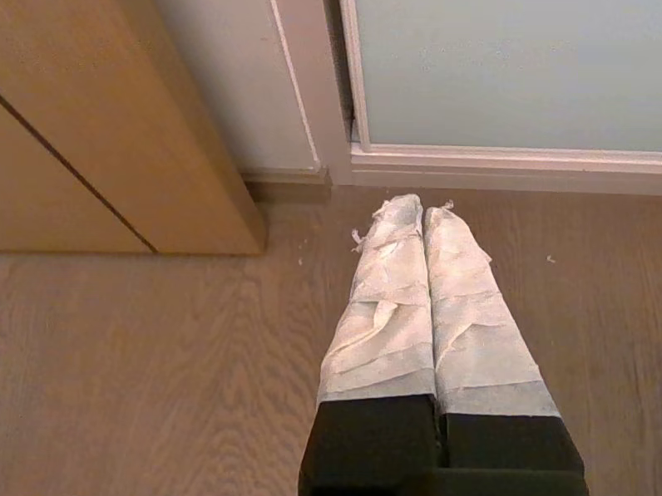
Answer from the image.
Prompt: I'd like the distance from the camera to point [297, 275]. Use cm. Roughly is fine.
Response: 75

Prompt: Does point [113, 238] or point [233, 17] sit farther from the camera?
Response: point [113, 238]

Prompt: Tell me the distance from the camera to point [576, 277]. Use cm. Roughly is fine.
Response: 70

Prompt: If you stretched a string from point [537, 257] straight to point [247, 376], how long would it be? Use cm. Roughly is fine.
Response: 42

Prompt: For this image, is point [537, 257] less than 40 cm away from the camera? Write 1 for yes and 0 for no.
Response: 0

Prompt: What's the depth of point [291, 341] in this frame? Use cm. Roughly is fine.
Response: 71

Prompt: Determine the distance from point [291, 341] to point [576, 277]. Use cm. Roughly is fine.
Response: 39

Prompt: I need the actual distance from point [113, 238] to point [233, 17], not the on-screen one. Use cm. Roughly is fine.
Response: 35

